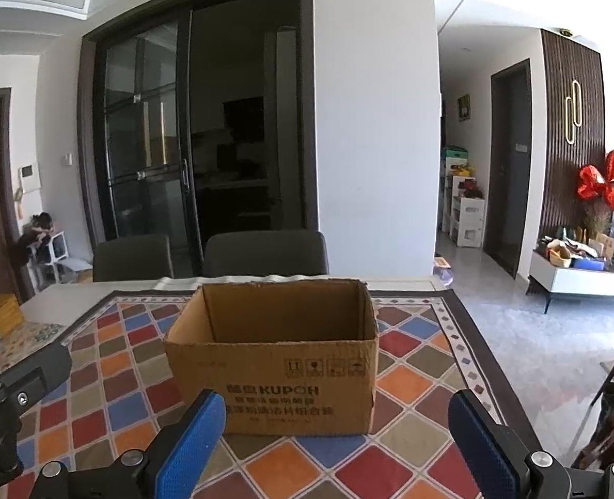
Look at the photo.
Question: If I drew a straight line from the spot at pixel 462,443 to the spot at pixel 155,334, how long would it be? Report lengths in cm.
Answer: 66.0 cm or so.

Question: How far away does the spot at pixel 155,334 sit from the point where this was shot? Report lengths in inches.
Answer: Its depth is about 24.1 in.

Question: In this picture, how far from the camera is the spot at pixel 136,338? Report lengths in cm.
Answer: It's roughly 59.5 cm from the lens.

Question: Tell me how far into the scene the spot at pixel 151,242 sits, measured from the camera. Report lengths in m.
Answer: Its depth is about 1.049 m.

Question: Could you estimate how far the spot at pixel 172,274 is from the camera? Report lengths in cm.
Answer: I'd say 104.3 cm.

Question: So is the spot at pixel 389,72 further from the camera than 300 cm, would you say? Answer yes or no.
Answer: no

